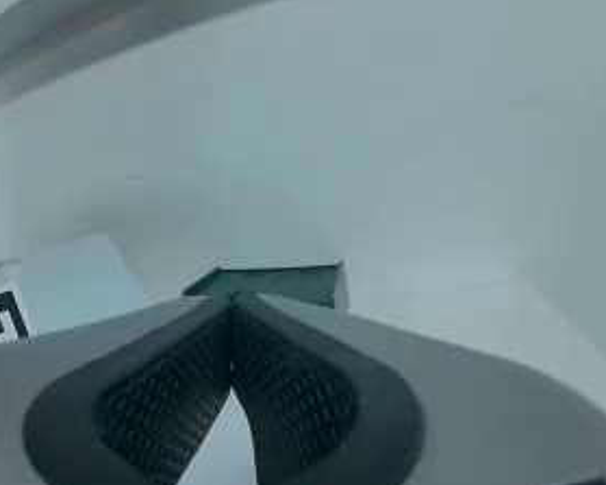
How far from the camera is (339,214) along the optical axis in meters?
0.59

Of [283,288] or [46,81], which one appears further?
[46,81]

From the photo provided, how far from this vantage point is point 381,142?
0.54 meters

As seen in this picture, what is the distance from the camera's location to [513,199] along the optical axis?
20.84 inches

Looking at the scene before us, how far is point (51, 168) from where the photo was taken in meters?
0.68

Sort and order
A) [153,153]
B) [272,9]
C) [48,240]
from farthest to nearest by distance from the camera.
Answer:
[48,240] > [153,153] > [272,9]

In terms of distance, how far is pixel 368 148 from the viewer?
1.795 feet

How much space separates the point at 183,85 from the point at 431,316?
636mm

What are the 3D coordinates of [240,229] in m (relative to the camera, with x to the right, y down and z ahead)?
(-0.118, -0.022, 0.625)

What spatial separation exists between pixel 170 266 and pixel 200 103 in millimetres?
349

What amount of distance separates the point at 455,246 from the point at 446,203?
2.98 inches

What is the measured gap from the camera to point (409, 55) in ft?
1.61

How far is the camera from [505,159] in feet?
1.69

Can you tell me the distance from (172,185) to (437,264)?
51.5 cm

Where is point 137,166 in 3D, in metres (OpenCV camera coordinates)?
(-0.349, -0.149, 0.630)

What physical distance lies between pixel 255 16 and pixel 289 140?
0.815 ft

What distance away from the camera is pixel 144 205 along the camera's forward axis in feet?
2.13

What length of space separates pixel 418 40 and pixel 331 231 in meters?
0.36

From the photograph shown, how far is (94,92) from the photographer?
601mm

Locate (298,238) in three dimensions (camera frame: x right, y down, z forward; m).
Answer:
(-0.007, -0.007, 0.610)

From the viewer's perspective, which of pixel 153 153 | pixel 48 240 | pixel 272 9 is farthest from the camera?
pixel 48 240

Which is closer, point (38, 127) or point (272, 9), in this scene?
point (272, 9)

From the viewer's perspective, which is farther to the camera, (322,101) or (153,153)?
(153,153)
